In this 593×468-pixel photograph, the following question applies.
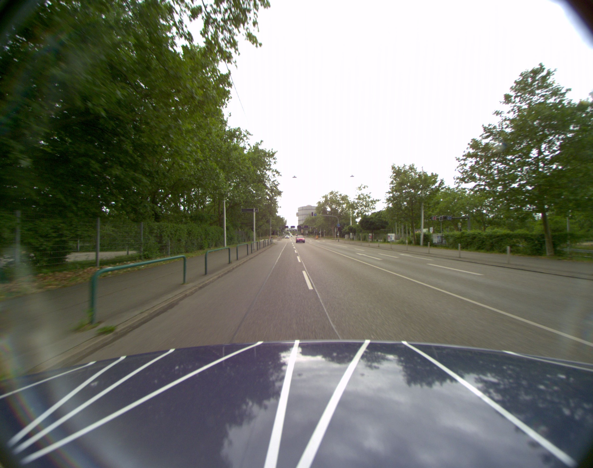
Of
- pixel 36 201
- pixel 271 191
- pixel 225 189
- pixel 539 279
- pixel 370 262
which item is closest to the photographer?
pixel 36 201

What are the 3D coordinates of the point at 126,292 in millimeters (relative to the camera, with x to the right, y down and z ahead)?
(-4826, 1583, 5868)

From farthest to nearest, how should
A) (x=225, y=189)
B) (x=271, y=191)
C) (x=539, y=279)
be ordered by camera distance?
(x=271, y=191)
(x=225, y=189)
(x=539, y=279)

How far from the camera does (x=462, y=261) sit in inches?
506

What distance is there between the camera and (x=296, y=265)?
440 inches

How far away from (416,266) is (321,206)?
60859 millimetres

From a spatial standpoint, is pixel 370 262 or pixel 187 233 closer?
pixel 370 262

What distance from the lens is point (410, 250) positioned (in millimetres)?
20701

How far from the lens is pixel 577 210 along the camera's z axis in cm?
1086

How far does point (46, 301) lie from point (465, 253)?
72.8 ft

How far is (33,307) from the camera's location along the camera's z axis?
180 inches

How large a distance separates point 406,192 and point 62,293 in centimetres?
2622

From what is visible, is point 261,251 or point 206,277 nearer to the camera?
point 206,277

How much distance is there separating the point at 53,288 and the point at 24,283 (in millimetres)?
896

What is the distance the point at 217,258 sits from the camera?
1365 cm

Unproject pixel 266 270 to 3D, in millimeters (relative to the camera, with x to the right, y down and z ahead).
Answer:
(-1473, 1623, 9938)

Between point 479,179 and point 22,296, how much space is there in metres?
23.4

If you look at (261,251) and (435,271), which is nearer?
(435,271)

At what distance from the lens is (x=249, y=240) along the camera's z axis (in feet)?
133

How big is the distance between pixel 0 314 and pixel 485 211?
55069 mm

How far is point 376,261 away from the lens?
497 inches

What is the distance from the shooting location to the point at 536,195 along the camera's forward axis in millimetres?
10756

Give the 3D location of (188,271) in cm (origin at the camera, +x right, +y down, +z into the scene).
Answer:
(-484, 156, 921)
